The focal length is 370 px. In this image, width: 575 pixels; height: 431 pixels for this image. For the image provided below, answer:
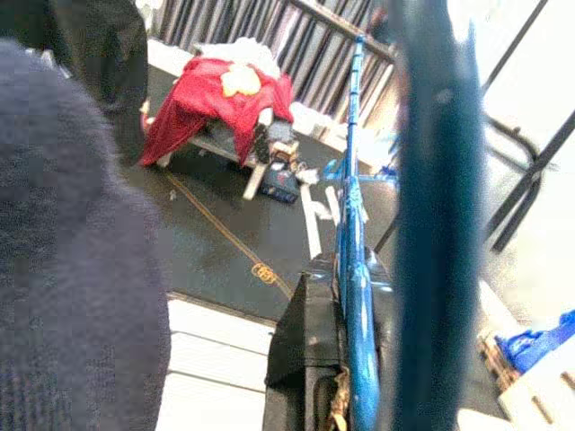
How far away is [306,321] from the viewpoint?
0.067 metres

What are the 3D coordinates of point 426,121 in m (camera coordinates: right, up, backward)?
(0.019, 0.012, -0.050)

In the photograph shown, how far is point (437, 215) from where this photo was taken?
5.0cm

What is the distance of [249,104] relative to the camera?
145.8 centimetres

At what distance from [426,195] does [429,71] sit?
0.017 metres

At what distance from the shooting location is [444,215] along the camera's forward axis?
1.95 inches

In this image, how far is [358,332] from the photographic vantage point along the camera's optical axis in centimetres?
6.2

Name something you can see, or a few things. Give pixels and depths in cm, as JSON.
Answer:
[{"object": "blue bar", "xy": [354, 268], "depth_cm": 7.6}]

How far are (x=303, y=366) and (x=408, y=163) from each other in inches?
1.45

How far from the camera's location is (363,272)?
7.5cm

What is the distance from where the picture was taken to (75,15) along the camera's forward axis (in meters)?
0.472

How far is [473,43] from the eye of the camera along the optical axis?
49 mm

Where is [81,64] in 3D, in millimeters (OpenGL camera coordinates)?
(-291, 208, -510)

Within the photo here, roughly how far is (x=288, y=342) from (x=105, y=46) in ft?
1.918

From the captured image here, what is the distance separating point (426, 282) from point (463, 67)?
0.097ft
